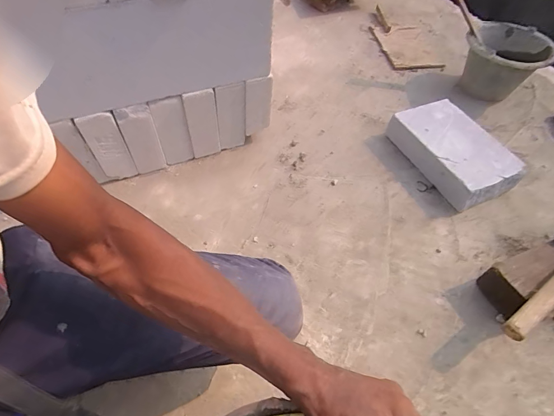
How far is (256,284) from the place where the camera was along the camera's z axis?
0.464 m

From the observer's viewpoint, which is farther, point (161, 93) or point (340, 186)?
point (340, 186)

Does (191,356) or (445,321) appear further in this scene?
(445,321)

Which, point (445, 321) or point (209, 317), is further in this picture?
point (445, 321)

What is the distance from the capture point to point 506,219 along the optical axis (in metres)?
0.843

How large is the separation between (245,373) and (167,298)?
38.5 centimetres

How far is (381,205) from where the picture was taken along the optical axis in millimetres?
849

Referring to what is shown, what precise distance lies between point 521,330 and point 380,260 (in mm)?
275

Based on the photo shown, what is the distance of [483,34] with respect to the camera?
42.17 inches

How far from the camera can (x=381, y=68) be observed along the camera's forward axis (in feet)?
3.898

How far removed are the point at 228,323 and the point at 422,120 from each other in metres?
0.846

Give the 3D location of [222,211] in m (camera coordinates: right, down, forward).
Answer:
(-0.129, 0.008, 0.792)

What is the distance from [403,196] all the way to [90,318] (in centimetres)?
74.3

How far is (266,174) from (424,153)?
0.411m

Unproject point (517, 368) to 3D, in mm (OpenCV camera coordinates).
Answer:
(455, 305, 638)

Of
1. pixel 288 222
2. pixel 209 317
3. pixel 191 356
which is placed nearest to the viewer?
pixel 209 317

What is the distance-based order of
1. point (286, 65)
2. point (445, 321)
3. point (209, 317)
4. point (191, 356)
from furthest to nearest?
1. point (286, 65)
2. point (445, 321)
3. point (191, 356)
4. point (209, 317)

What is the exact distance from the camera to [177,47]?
25.93 inches

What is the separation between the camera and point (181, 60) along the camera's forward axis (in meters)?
0.679

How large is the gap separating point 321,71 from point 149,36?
26.02 inches

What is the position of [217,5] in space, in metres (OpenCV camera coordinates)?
(-0.113, -0.380, 0.634)

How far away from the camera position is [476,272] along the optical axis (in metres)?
0.737

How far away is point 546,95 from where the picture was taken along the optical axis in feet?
3.651
